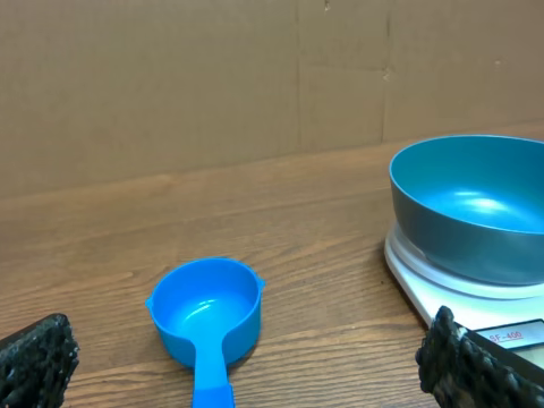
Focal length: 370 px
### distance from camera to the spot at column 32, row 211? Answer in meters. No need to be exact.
0.53 meters or so.

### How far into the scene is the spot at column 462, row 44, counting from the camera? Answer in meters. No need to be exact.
I'd estimate 0.60 meters.

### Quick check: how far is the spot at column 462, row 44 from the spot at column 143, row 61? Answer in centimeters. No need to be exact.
I'd say 50 centimeters.

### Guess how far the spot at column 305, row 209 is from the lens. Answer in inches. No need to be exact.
The camera is 19 inches from the spot at column 305, row 209.

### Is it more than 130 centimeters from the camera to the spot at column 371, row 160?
no

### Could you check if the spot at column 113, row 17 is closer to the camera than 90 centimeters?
yes

